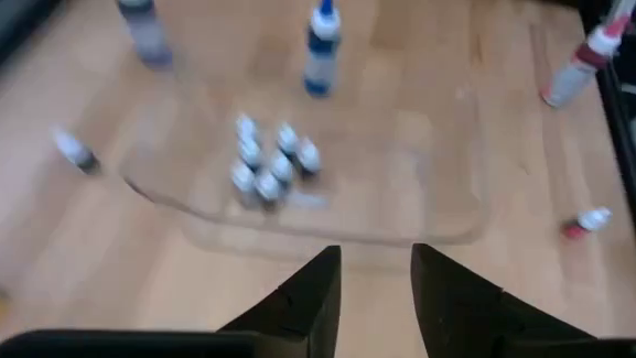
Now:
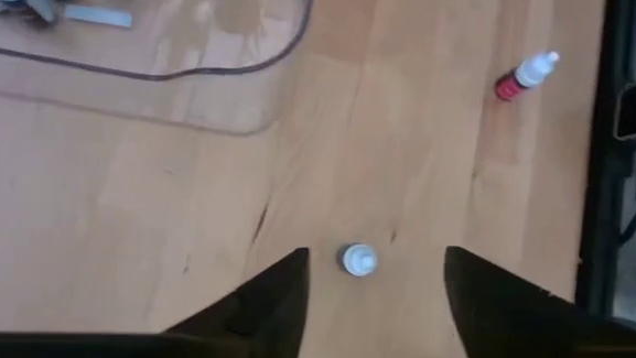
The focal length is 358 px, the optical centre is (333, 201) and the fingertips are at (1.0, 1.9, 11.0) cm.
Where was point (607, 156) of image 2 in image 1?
out of view
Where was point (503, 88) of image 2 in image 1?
[571, 232]
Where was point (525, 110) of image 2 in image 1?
[590, 248]
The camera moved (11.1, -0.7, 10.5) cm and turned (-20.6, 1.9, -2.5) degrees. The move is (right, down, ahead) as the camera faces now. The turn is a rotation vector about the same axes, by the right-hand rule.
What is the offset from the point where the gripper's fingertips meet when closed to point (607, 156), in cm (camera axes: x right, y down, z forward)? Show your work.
In image 1: out of view, so can't triangulate
Estimated depth ≈ 26.3 cm
Right of the camera ≈ 20.4 cm
Down from the camera ≈ -3.3 cm
From the fingertips = (right, down, depth) - fingertips = (20.4, -3.3, 26.3) - (1.0, 1.9, 11.0) = (19.4, -5.2, 15.3) cm
Between the fingers? no
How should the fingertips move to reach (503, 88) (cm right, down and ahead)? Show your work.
In image 1: (571, 232)
Lens distortion: small
Without the rotation = (571, 232) rotated by (20.6, -1.9, 2.5) degrees = (562, 112)
Parallax in x = 562 - 503 = 59 px
Pixels from centre = 562 - 333 = 229 px
Depth = (focal length * move right - pixels from centre * move ahead) / parallax = (358 * 11.1 - 229 * 10.5) / 59 = (3973.8 - 2404.5) / 59 = 1569.3 / 59 = 26.6 cm
Right of the camera = (x - centre x) * depth / focal length = (503 - 333) * 26.6 / 358 = 12.6 cm
Down from the camera = (y - centre y) * depth / focal length = (88 - 201) * 26.6 / 358 = -8.4 cm
From the fingertips = (right, down, depth) - fingertips = (12.6, -8.4, 26.6) - (1.0, 1.9, 11.0) = (11.6, -10.3, 15.6) cm
Between the fingers? no
